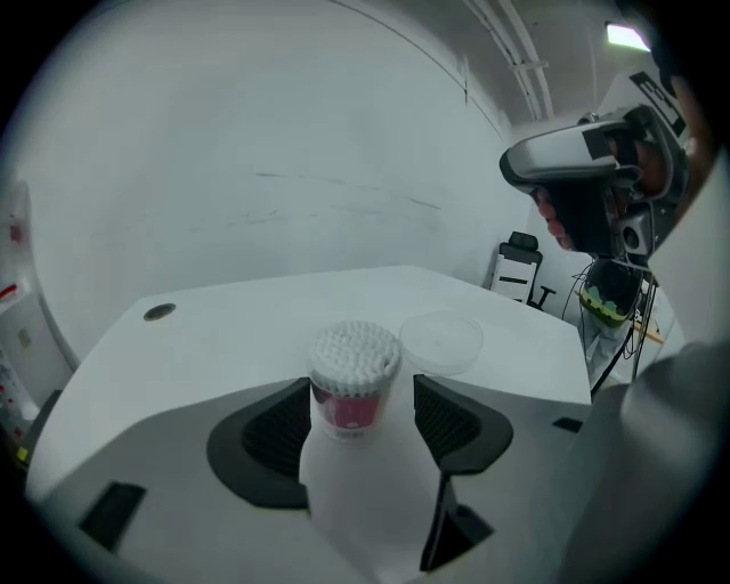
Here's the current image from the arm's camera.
> Between the spot at column 254, row 283 and the spot at column 259, row 275, which is at greater depth?
The spot at column 259, row 275
> Between the spot at column 331, row 234 and the spot at column 210, row 332, which is at greater depth?
The spot at column 331, row 234
> Between the spot at column 308, row 272 and the spot at column 464, row 363, which is at greater depth?
The spot at column 308, row 272
> Quick one: depth of the spot at column 431, row 221 in mm?
951 mm
> Measure how far the spot at column 331, row 234 and the spot at column 254, row 283 are from each other. Report lengths in mm.
382 mm
> Checking: how far is the spot at column 464, row 363 from the spot at column 431, row 221 in mm?
960 mm
